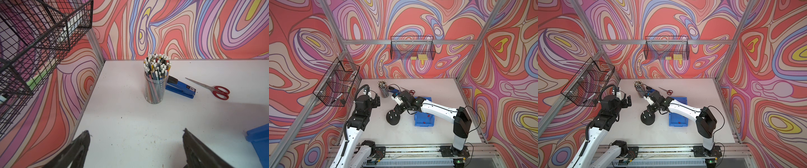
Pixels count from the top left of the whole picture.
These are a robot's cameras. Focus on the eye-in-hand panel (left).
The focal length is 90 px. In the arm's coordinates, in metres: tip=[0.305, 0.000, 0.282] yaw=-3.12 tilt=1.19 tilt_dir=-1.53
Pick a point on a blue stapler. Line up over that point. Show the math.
Blue stapler: pixel (181, 88)
Where the gripper would land: (140, 160)
Error right in the picture ≈ 0.187 m
Error up in the picture ≈ 0.223 m
Picture right, in the arm's axes = (cos(yaw), sin(yaw)) = (cos(-3.12), sin(-3.12)) = (-1.000, -0.022)
Picture up, in the arm's axes = (-sin(yaw), cos(yaw)) = (0.022, -1.000)
Move = error right · picture right + error up · picture up = 0.187 · (-1.000, -0.022) + 0.223 · (0.022, -1.000) = (-0.182, -0.227) m
New position = tip + move = (0.305, 0.000) + (-0.182, -0.227) = (0.123, -0.227) m
Distance to move = √((-0.182)² + (-0.227)²) = 0.291 m
Already lined up (within 0.02 m)? 0.291 ≥ 0.02, so no
